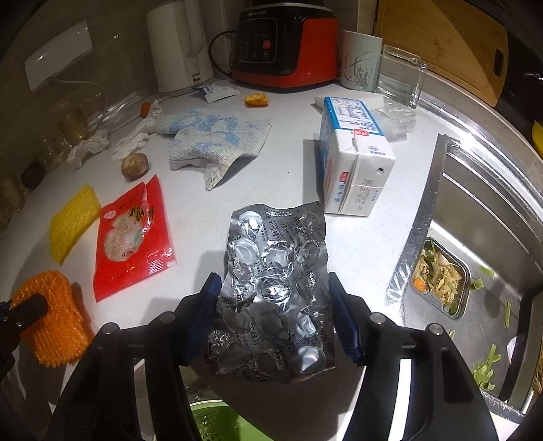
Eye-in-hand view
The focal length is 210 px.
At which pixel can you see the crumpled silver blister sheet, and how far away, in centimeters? x=276, y=293, 10.8 cm
